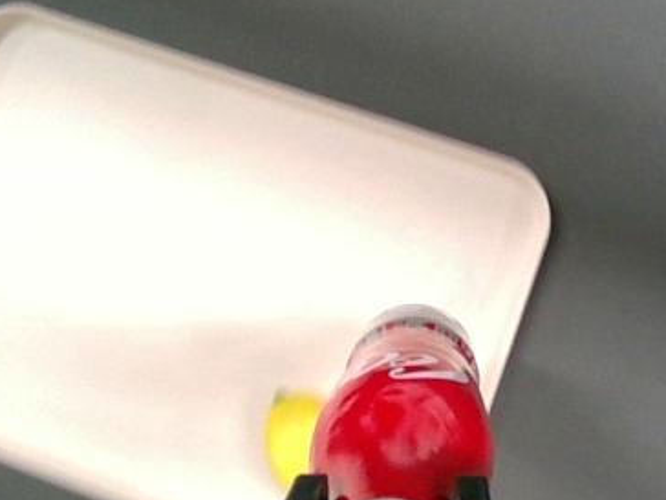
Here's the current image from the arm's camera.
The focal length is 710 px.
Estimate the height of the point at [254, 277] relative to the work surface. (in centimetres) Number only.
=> 0
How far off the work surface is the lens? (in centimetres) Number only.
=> 42
